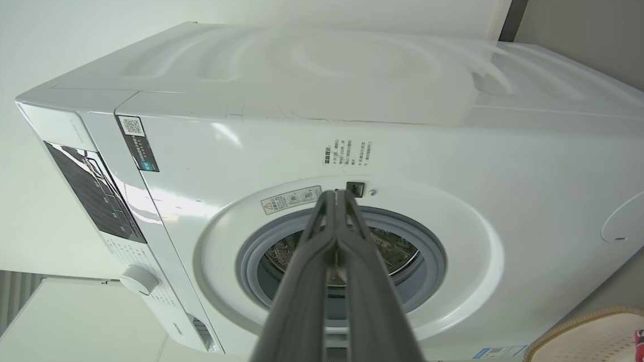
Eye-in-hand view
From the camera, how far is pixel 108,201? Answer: Around 359 mm
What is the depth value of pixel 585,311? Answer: Around 493 mm
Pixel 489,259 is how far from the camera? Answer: Around 424 mm
